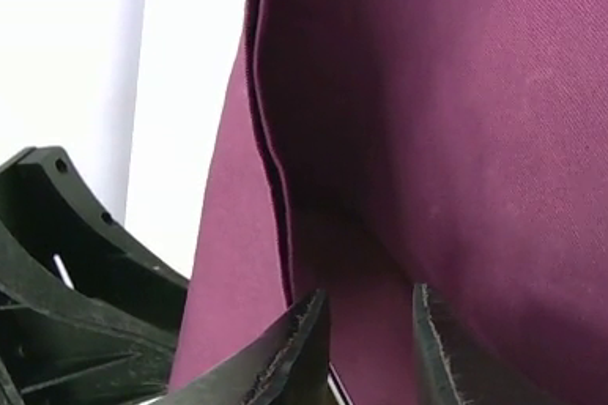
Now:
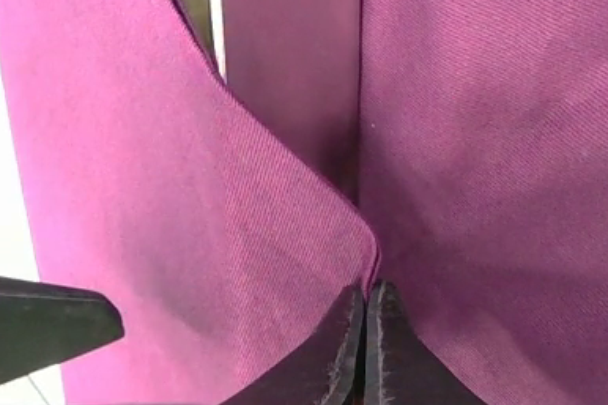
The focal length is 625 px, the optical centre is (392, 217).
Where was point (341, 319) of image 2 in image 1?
on the gripper
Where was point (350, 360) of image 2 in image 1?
on the gripper
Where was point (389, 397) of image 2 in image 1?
on the gripper
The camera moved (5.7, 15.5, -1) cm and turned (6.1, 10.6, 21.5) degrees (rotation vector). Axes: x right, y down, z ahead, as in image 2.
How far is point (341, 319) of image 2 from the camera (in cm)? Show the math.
Same point in image 1: it moves with the camera, so can't triangulate
Estimated depth: about 11.7 cm
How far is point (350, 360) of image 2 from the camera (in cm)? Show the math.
Same point in image 1: it moves with the camera, so can't triangulate
Estimated depth: about 9.9 cm
